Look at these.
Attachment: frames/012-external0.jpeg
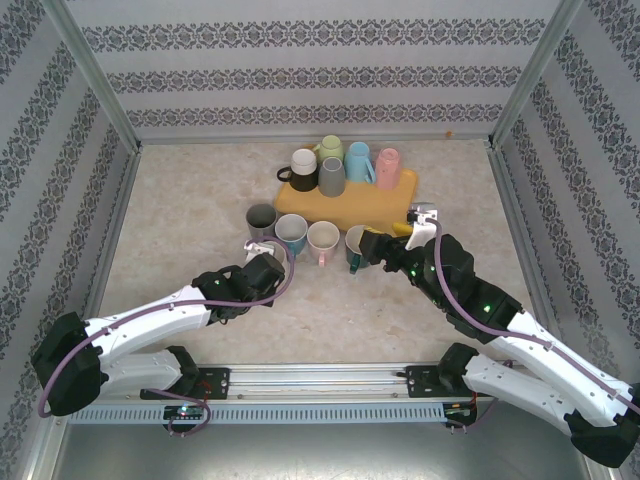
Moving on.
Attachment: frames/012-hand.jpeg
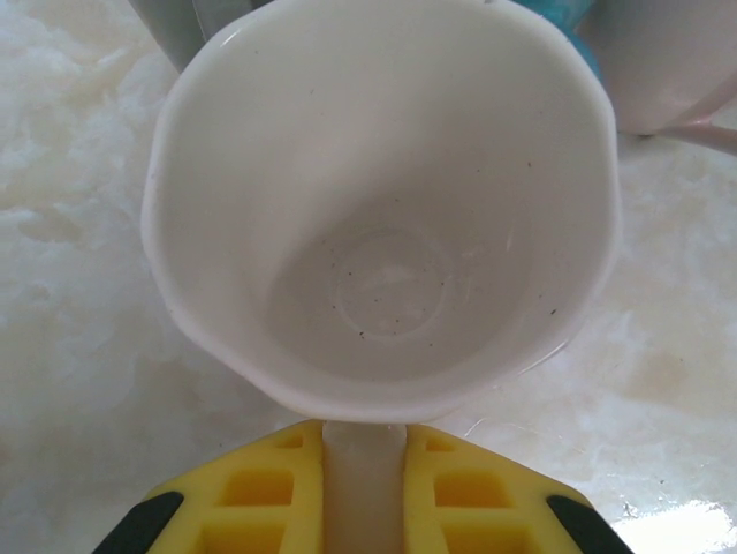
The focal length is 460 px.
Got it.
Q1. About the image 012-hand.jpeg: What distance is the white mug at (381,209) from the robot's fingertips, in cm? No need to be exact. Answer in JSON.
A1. {"result_cm": 8}

